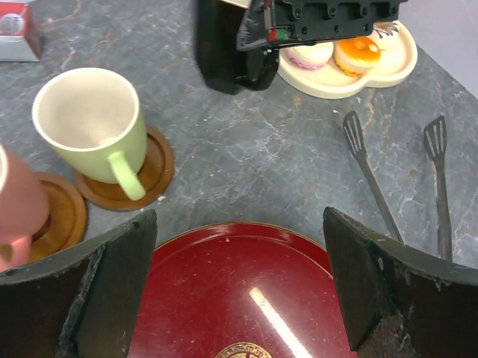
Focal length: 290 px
Q1. What distance separates the pink mug from the camera? Reply in plain English.
A1. The camera is separated from the pink mug by 24 cm.

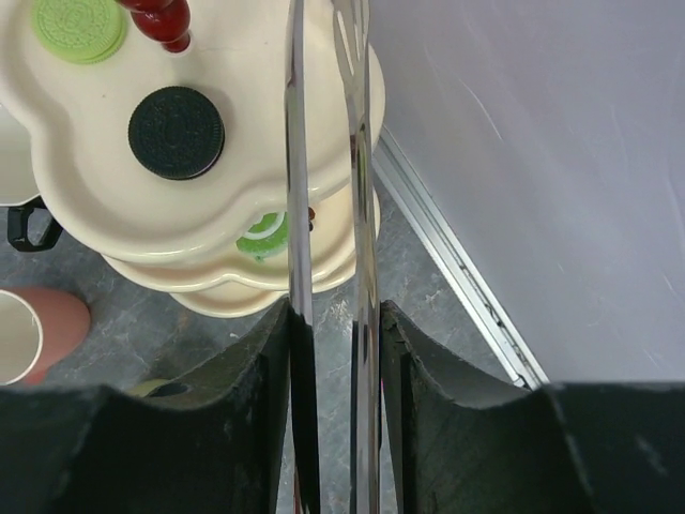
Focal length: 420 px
Q2. What distance separates the pink mug from the camera? Reply in plain English.
A2. The camera is separated from the pink mug by 35 cm.

